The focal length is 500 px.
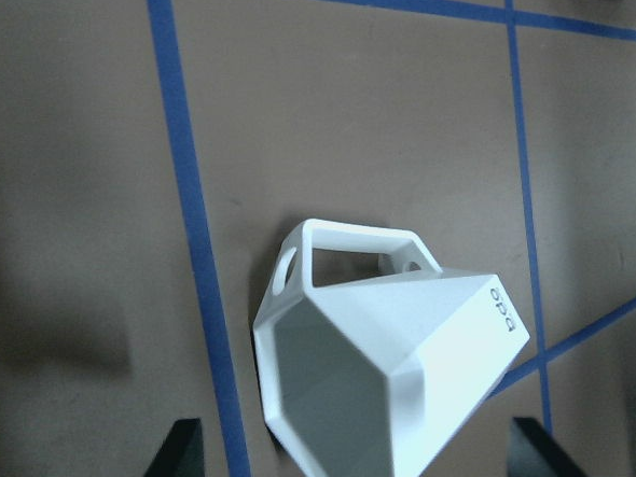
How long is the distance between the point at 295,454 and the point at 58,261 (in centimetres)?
11.9

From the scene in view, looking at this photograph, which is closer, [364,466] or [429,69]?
[364,466]

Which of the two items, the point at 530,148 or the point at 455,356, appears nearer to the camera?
the point at 455,356

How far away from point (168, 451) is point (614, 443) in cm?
44.3

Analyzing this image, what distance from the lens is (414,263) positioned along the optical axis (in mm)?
249

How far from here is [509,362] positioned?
0.702 ft

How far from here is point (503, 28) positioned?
1.070 feet

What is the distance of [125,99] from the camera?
7.23 inches

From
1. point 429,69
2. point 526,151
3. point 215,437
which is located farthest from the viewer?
point 526,151

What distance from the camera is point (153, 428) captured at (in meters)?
0.190

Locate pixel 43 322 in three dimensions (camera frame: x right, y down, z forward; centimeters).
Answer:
(-9.2, 2.8, 16.8)

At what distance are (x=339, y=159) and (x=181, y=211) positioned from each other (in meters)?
0.084

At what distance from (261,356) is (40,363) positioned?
0.082 metres

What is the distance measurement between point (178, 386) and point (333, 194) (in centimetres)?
11.1

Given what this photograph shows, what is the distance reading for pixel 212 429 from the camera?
20.4 cm

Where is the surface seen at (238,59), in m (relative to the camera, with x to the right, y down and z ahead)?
(-0.033, -0.076, 0.211)

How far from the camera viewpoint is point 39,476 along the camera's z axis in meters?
0.167

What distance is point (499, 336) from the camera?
213 millimetres

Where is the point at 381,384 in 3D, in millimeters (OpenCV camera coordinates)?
(20, 46, 157)

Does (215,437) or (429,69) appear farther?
(429,69)

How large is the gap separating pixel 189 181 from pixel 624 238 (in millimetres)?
400

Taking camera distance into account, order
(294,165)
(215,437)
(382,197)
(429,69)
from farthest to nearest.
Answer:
1. (429,69)
2. (382,197)
3. (294,165)
4. (215,437)

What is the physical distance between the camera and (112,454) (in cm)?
18.1
